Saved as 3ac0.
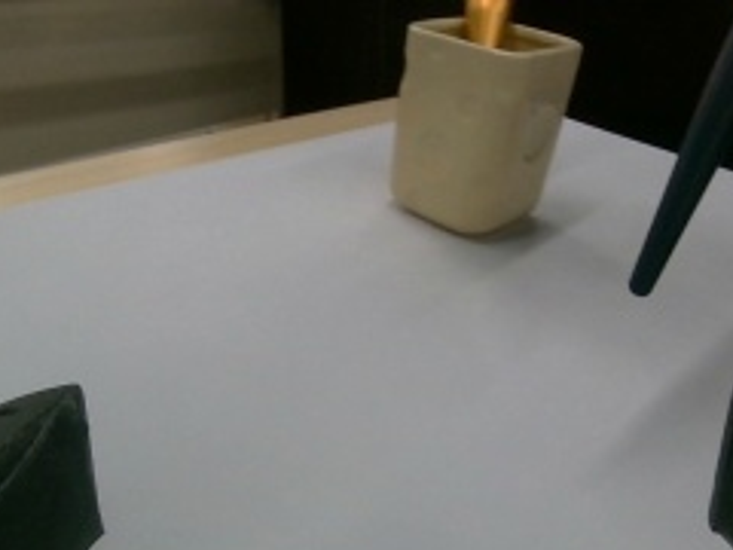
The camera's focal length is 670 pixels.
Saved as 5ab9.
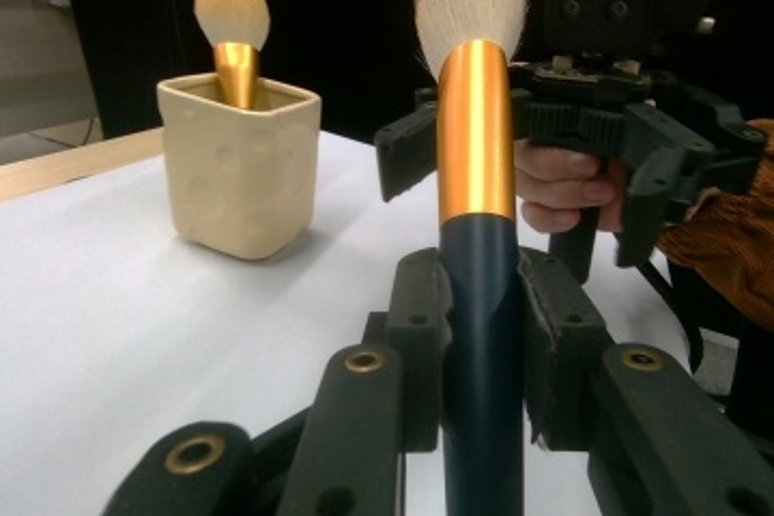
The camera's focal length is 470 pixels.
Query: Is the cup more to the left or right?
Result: left
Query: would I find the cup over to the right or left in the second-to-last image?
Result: right
